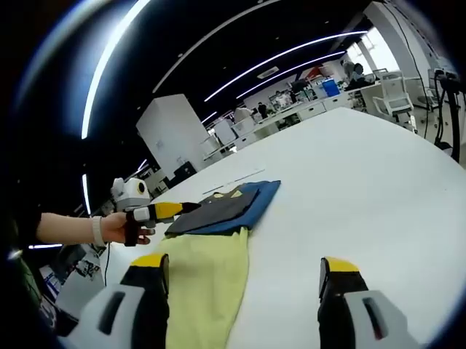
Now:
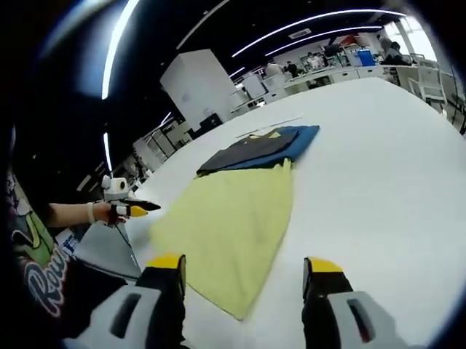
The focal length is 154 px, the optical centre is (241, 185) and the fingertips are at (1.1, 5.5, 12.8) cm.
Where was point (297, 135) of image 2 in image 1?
[257, 194]
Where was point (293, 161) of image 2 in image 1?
[250, 229]
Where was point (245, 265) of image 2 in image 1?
[204, 339]
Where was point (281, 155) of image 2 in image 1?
[238, 224]
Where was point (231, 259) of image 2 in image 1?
[193, 328]
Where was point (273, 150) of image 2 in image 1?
[232, 214]
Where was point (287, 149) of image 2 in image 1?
[246, 213]
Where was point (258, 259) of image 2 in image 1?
[216, 334]
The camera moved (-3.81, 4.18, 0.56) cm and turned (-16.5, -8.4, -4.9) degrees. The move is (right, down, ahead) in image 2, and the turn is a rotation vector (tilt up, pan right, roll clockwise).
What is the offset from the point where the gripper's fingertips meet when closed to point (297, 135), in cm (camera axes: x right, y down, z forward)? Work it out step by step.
In image 1: (257, 194)
Lens distortion: too large to triangulate
Estimated depth ~ 30.9 cm
Right of the camera ~ 12.2 cm
Down from the camera ~ -11.0 cm
Offset = (right, down, depth) - fingertips = (12.2, -11.0, 30.9) - (1.1, 5.5, 12.8) = (11.1, -16.5, 18.1) cm
Would closing now pinch that exact spot? no
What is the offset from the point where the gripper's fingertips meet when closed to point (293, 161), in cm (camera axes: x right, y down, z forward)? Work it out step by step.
In image 1: (250, 229)
Lens distortion: too large to triangulate
Estimated depth ~ 24.8 cm
Right of the camera ~ 8.8 cm
Down from the camera ~ -4.0 cm
Offset = (right, down, depth) - fingertips = (8.8, -4.0, 24.8) - (1.1, 5.5, 12.8) = (7.7, -9.5, 12.0) cm
Would closing now pinch that exact spot? no
